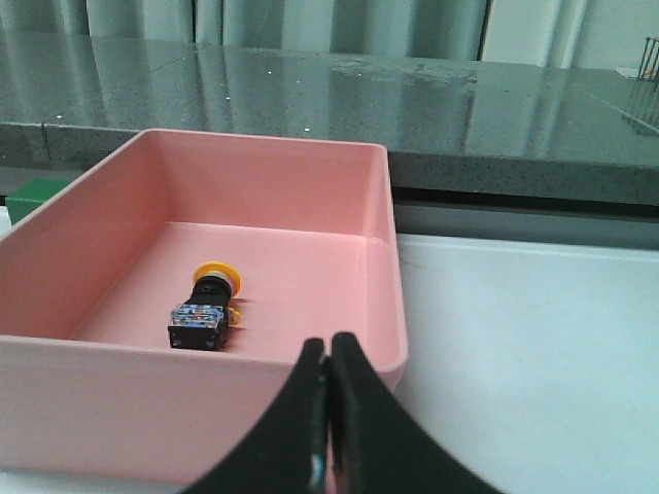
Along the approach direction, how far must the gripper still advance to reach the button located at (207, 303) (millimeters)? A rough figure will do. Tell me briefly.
236 millimetres.
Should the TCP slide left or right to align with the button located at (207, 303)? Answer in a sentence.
The answer is left.
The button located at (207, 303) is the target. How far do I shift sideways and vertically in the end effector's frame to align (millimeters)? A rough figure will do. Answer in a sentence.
It's 93 millimetres to the left and 108 millimetres down.
